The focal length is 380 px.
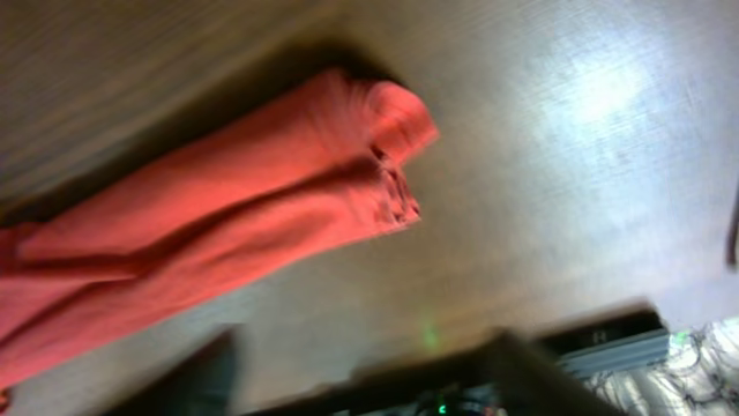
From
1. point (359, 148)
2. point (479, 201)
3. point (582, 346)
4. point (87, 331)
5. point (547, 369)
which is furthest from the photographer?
point (582, 346)

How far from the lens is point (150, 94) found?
0.577 feet

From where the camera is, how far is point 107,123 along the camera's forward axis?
0.185 meters

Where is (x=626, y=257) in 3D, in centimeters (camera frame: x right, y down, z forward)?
(18.6, 3.6, 26.6)

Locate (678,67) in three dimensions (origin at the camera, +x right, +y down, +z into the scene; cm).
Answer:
(14.7, -6.6, 17.5)

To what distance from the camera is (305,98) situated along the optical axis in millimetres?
168

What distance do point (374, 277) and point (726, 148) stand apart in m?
0.221

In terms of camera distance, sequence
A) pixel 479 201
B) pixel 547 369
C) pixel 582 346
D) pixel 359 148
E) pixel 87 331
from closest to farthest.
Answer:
pixel 547 369
pixel 359 148
pixel 479 201
pixel 87 331
pixel 582 346

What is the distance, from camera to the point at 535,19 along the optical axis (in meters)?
0.160

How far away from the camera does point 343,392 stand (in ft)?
1.312

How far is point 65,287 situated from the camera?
235 mm

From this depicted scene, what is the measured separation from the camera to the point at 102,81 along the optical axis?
17.1cm

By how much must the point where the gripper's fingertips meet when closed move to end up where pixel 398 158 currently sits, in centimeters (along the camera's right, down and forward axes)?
(1.7, -5.9, 9.7)

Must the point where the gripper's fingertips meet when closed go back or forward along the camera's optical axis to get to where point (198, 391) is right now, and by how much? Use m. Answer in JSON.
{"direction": "back", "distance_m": 0.019}

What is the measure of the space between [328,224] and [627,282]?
0.239 meters

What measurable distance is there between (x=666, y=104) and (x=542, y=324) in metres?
0.203

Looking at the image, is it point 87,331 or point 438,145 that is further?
point 87,331

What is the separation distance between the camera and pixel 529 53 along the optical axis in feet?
0.555

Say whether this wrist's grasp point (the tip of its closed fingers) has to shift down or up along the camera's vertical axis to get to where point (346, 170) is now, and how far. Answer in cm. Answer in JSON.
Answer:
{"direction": "up", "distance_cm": 5.3}

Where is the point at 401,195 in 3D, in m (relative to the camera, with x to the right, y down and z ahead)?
(0.020, -0.006, 0.211)

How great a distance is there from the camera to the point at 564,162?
20.9 centimetres

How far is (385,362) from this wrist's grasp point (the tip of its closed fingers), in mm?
287

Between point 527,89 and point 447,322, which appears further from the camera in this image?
point 447,322

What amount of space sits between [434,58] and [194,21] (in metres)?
0.104

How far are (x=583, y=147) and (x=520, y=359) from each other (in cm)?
16.1

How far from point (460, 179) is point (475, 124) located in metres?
0.036

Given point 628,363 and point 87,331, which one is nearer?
point 87,331
